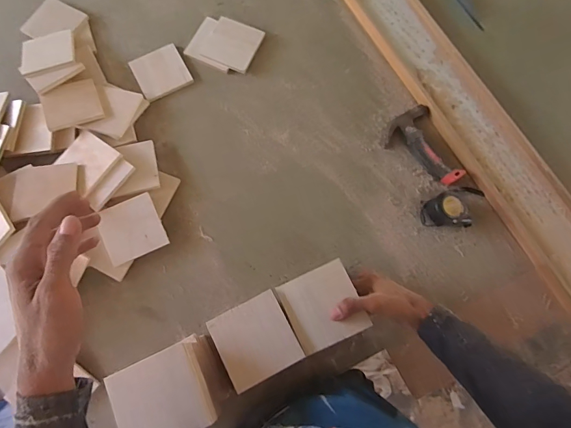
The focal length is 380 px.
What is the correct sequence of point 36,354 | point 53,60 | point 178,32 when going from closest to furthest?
point 36,354
point 53,60
point 178,32

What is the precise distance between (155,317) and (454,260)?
0.524 metres

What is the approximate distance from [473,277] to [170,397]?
1.709ft

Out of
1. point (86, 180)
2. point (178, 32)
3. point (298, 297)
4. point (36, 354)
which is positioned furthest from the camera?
point (178, 32)

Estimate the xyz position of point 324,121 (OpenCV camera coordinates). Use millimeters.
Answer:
(73, -180, 749)

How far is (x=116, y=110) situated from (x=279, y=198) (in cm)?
35.0

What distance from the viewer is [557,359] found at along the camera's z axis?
1.369m

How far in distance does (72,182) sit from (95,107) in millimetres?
160

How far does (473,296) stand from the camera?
2.172 feet

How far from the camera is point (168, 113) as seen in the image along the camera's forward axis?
2.403 ft

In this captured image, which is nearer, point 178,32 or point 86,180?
point 86,180

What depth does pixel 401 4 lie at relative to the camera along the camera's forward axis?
80.7 cm

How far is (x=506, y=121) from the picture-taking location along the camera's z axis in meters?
0.725

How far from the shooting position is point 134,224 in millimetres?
638

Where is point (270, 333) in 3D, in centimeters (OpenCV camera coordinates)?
(-2.2, 16.1, 51.2)

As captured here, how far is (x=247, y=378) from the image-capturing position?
488 mm

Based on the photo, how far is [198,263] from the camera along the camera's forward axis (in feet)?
2.160

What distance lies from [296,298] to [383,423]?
18.2cm

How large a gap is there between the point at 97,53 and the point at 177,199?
35.7cm

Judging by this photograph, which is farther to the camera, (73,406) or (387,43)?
(387,43)

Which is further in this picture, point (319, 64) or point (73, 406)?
point (319, 64)

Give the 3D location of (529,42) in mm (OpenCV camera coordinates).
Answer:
(492, -348, 813)

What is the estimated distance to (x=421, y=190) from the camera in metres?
0.712
